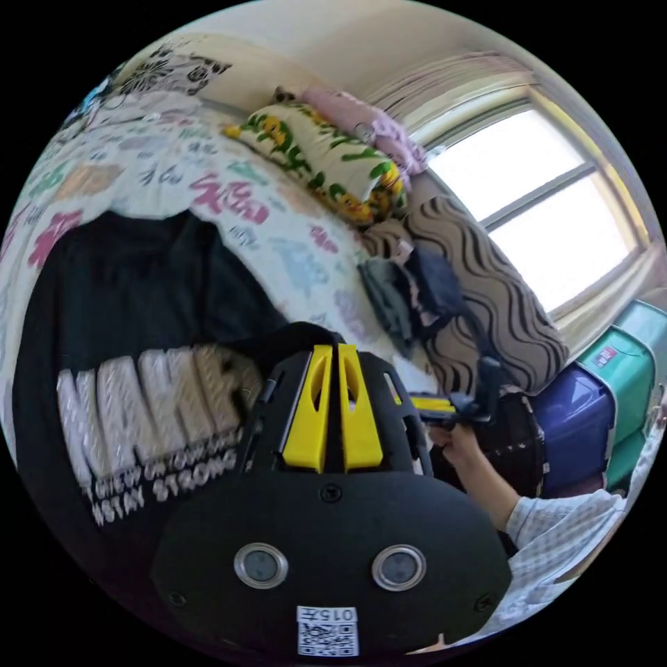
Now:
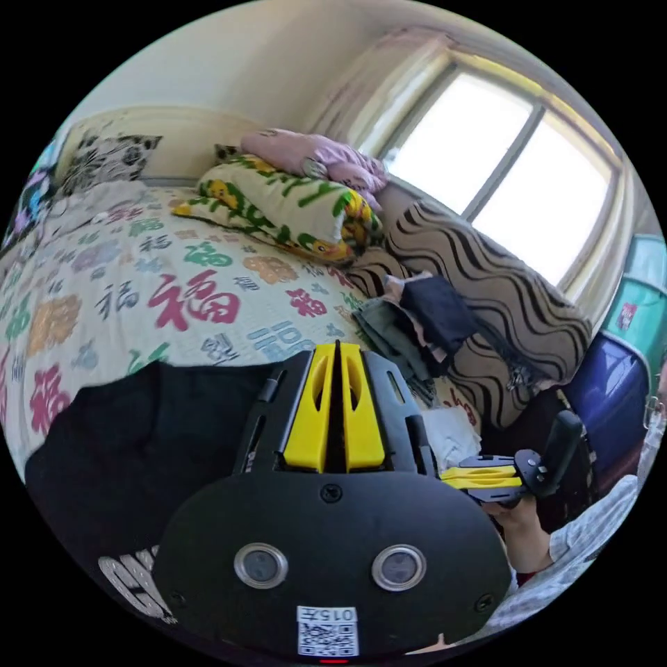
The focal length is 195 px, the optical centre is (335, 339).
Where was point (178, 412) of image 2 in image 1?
[195, 262]
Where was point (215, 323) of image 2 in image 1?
[243, 218]
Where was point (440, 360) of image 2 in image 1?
[425, 324]
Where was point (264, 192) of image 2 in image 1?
[313, 138]
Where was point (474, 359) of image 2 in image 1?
[454, 343]
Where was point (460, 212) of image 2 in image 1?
[480, 221]
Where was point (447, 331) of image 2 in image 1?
[438, 298]
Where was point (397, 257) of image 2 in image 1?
[411, 234]
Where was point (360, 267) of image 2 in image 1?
[376, 232]
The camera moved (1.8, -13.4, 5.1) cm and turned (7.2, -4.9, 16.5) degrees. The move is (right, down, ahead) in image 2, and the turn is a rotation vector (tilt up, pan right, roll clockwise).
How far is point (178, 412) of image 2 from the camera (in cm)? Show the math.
Match in image 1: (195, 262)
Lens distortion: too large to triangulate
Depth ≈ 22.5 cm
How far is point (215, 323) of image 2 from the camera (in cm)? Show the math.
Match in image 1: (243, 218)
Lens distortion: too large to triangulate
Depth ≈ 38.4 cm
